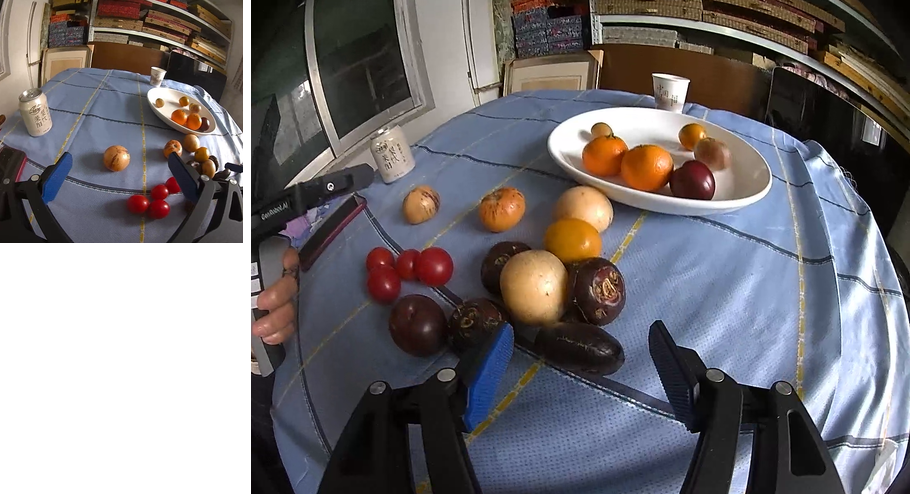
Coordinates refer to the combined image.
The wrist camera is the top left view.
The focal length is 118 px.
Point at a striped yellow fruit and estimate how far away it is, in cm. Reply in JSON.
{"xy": [117, 158], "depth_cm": 17.4}
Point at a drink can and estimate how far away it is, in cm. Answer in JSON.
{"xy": [35, 115], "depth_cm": 18.2}
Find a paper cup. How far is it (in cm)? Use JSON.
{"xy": [157, 76], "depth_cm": 49.4}
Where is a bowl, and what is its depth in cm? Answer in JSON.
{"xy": [169, 98], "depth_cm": 42.4}
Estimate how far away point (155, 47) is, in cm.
117.2
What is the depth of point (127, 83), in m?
0.507
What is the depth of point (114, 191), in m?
0.158
